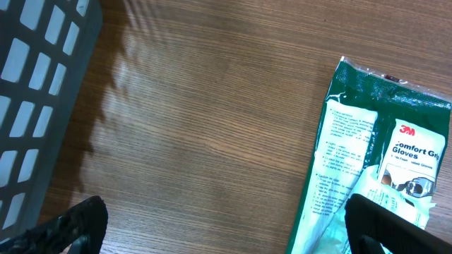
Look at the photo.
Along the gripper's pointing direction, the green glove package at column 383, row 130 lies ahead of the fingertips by 14 cm.
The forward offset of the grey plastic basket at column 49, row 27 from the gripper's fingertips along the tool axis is 11 cm.
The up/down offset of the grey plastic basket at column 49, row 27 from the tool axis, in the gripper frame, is 6 cm up.
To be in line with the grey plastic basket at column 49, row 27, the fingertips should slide 13 cm to the left.
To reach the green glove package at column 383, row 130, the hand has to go right.
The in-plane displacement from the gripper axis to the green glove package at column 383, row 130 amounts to 16 cm to the right and 3 cm down.
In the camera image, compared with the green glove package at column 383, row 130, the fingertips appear lower.
